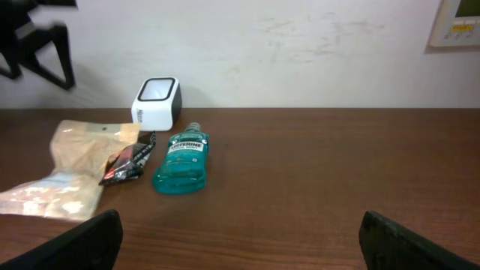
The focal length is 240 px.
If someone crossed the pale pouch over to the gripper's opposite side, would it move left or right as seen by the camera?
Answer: right
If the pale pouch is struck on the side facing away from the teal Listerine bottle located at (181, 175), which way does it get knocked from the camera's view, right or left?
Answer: right
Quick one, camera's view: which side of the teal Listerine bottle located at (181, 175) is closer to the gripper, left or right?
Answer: right
